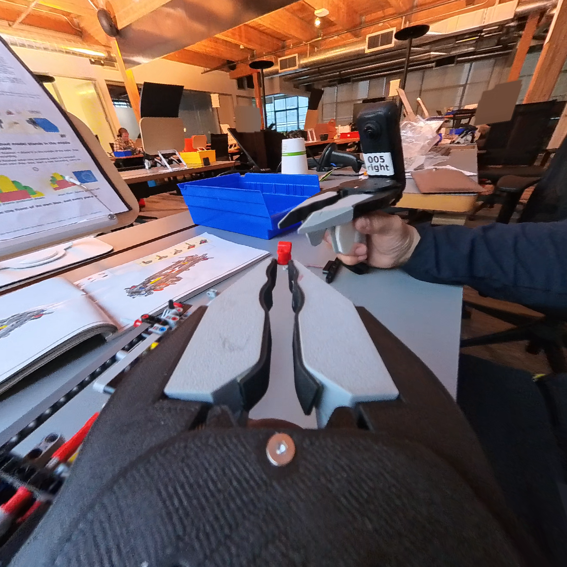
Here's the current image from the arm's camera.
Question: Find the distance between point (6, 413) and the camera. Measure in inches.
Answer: ~7.6 in.

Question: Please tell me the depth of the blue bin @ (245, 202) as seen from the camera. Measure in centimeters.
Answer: ~48.2 cm.

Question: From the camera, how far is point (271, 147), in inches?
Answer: ~39.4 in.

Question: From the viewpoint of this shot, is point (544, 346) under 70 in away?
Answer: Yes.

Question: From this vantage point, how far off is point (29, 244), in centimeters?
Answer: ~35.8 cm.

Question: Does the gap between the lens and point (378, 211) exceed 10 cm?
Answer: Yes.

